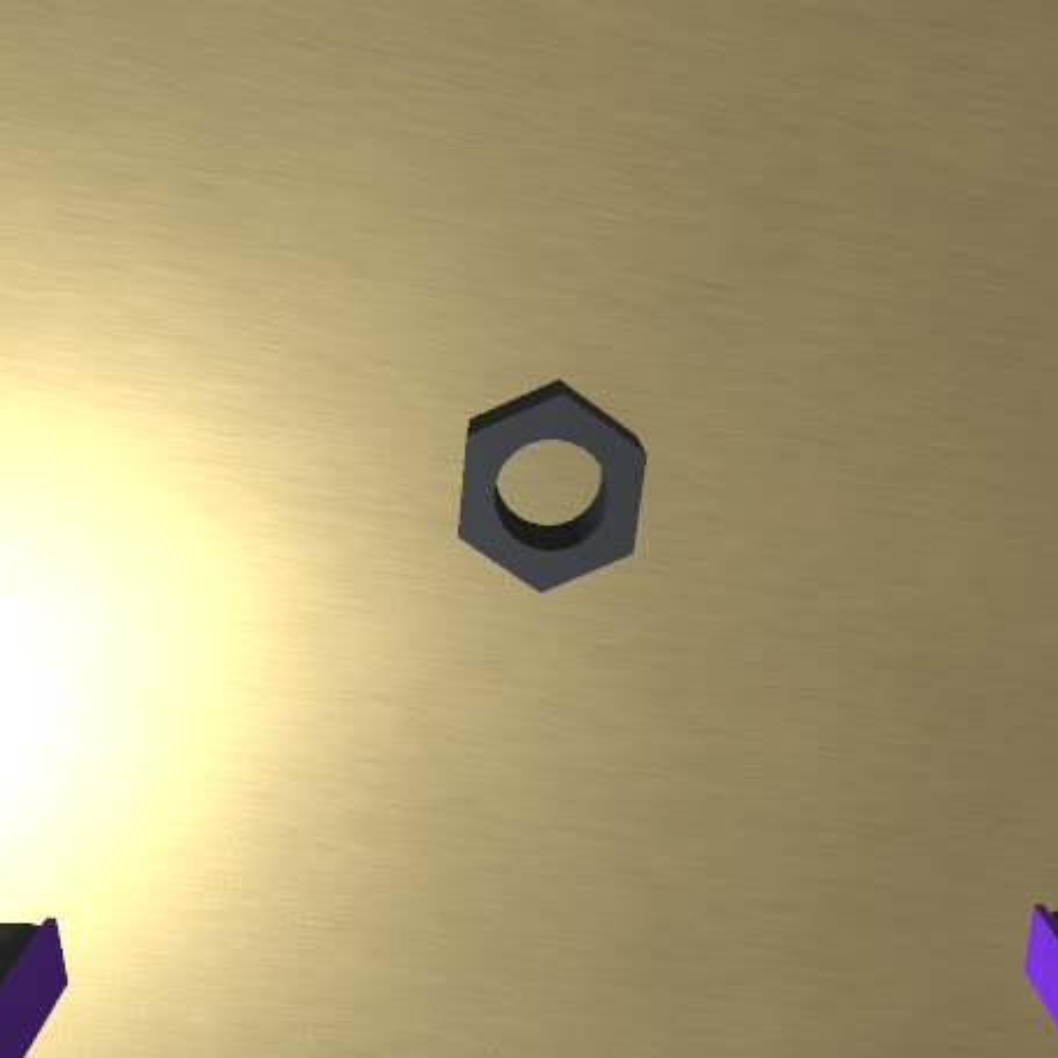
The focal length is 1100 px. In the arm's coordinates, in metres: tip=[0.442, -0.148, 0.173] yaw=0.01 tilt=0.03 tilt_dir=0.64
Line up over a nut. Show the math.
Nut: pixel (566, 540)
Spot straight below the gripper: (527, 516)
Gap right in the image ≈ 0.009 m
Gap up in the image ≈ -0.001 m
Image right, in the arm's axes = (cos(yaw), sin(yaw)) = (cos(0.01), sin(0.01)) = (1.000, 0.010)
Image up, in the arm's axes = (-sin(yaw), cos(yaw)) = (-0.010, 1.000)
Move = gap right * image right + gap up * image up = 0.009 * (1.000, 0.010) + (-0.001) * (-0.010, 1.000) = (0.009, -0.001) m
Goal = tip + move = (0.442, -0.148) + (0.009, -0.001) = (0.451, -0.149) m
Distance to move = sqrt(0.009^2 + (-0.001)^2) = 0.009 m
Lined up already (within 0.02 m)? 0.009 < 0.02, so yes
